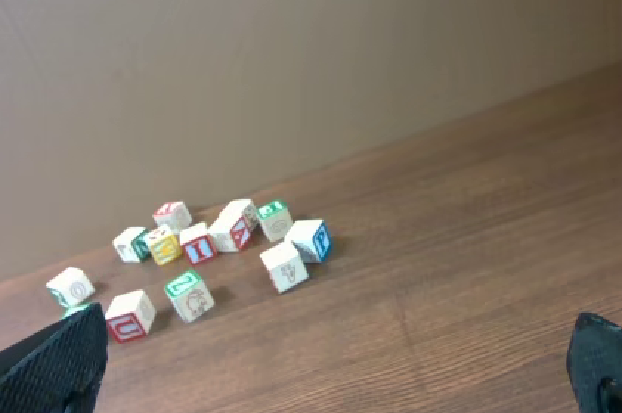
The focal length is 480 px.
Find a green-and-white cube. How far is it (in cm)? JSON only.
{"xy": [272, 213], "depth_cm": 50.3}
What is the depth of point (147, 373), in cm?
38.8
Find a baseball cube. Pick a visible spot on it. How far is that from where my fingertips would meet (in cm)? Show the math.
Where the fingertips would meet: at (336, 335), depth ≈ 9.5 cm
Baseball cube: at (186, 291), depth ≈ 42.7 cm
Forward = object depth - fingertip depth = 42.7 - 9.5 = 33.2 cm
Right of the fingertips ≈ -13.5 cm
Down from the fingertips ≈ 8.3 cm
Distance = √(forward² + right² + down²) = √(33.2² + (-13.5)² + 8.3²) = 36.8 cm
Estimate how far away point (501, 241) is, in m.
0.406
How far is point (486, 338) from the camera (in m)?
0.322
